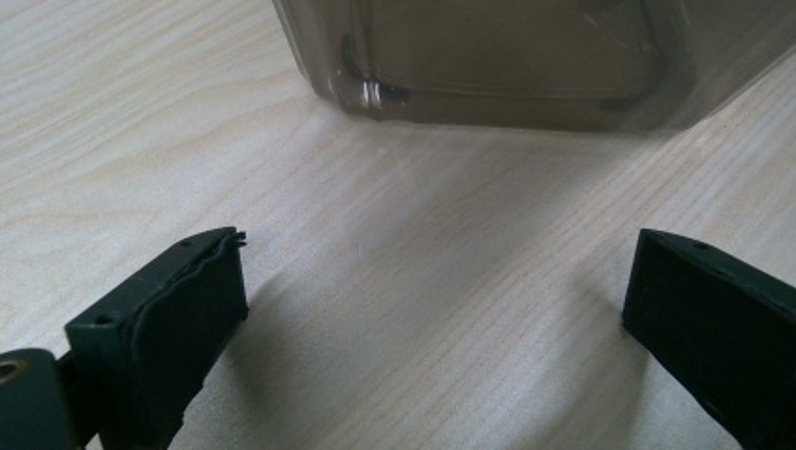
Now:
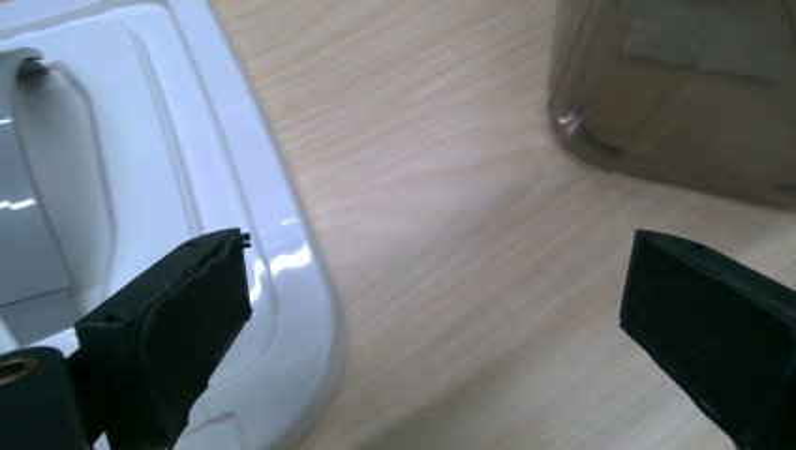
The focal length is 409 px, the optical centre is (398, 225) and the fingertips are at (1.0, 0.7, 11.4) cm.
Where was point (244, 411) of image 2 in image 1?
out of view
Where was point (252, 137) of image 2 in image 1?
out of view
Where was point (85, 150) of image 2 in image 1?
out of view
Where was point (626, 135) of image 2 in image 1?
[409, 71]
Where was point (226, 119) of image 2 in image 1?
out of view
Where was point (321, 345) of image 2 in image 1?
out of view
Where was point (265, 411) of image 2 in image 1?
out of view
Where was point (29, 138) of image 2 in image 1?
out of view
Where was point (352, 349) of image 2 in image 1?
out of view
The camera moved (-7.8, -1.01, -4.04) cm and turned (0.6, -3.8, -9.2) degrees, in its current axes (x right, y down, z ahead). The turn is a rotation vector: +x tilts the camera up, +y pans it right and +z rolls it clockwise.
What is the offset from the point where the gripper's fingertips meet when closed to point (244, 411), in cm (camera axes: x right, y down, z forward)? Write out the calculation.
Same point in image 1: out of view, so can't triangulate
Depth by eye ≈ 12.0 cm
Right of the camera = (x − centre x) × depth ÷ focal length = (244 − 398) × 12.0 ÷ 409 = -4.5 cm
Down from the camera = (y − centre y) × depth ÷ focal length = (411 − 225) × 12.0 ÷ 409 = 5.5 cm
Offset = (right, down, depth) − fingertips = (-4.5, 5.5, 12.0) − (1.0, 0.7, 11.4) = (-5.5, 4.8, 0.6) cm
Would the fingertips close on that exact spot? no
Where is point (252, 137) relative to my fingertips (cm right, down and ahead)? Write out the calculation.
Same point in image 1: out of view, so can't triangulate
Depth by eye ≈ 16.2 cm
Right of the camera = (x − centre x) × depth ÷ focal length = (252 − 398) × 16.2 ÷ 409 = -5.8 cm
Down from the camera = (y − centre y) × depth ÷ focal length = (137 − 225) × 16.2 ÷ 409 = -3.5 cm
Offset = (right, down, depth) − fingertips = (-5.8, -3.5, 16.2) − (1.0, 0.7, 11.4) = (-6.8, -4.2, 4.8) cm
Would the fingertips close on that exact spot? no
